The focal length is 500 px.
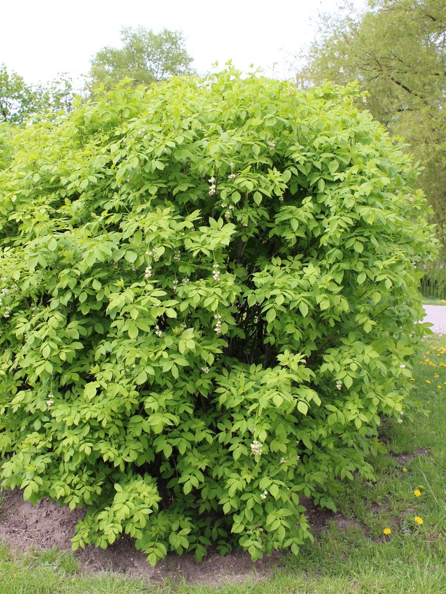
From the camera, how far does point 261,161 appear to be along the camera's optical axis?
8.89ft

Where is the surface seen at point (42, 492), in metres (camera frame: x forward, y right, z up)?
(2.85, -1.03, -1.11)

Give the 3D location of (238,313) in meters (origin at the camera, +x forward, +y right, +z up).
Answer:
(3.19, 0.10, -0.10)

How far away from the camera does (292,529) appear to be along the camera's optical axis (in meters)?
2.74

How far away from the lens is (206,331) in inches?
111

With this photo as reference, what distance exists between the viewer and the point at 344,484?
3.67 meters

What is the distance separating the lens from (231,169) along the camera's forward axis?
2816 millimetres

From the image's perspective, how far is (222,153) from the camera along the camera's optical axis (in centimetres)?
277

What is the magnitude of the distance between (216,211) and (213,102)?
2.19 feet

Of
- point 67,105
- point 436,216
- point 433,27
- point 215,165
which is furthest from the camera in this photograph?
point 67,105

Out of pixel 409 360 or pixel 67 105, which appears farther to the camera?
pixel 67 105

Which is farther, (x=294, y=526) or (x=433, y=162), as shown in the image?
(x=433, y=162)

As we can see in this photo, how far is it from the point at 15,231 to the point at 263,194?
1.80 meters

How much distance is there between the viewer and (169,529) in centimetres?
282

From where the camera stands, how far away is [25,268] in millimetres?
2893

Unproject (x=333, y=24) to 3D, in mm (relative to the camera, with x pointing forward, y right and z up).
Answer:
(16219, 3583, 8818)

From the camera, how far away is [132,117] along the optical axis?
126 inches

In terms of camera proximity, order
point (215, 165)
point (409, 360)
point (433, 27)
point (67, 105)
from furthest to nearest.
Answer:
point (67, 105)
point (433, 27)
point (409, 360)
point (215, 165)

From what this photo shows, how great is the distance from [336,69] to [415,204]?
13.3 meters

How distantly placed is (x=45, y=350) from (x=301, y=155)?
1.73m

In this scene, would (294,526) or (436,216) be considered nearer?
(294,526)

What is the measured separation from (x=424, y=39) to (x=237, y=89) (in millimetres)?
13431

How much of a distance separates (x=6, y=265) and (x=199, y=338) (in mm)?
1288
